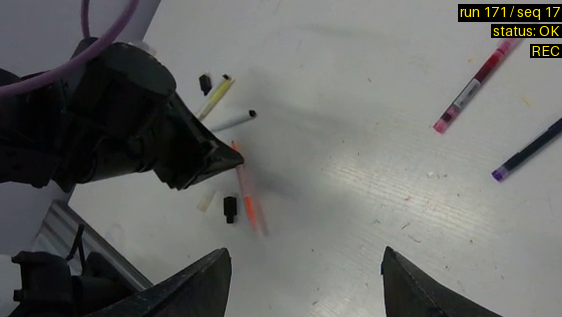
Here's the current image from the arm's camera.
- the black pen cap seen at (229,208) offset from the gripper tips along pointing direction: 23.5 cm
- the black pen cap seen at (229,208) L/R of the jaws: left
